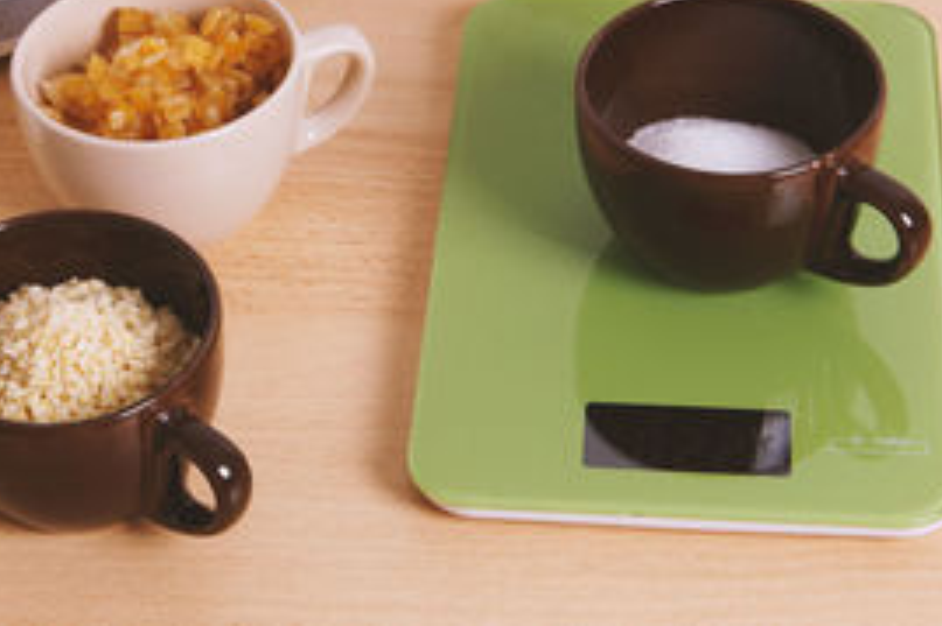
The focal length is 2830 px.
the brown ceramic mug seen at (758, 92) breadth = 8.8 centimetres.
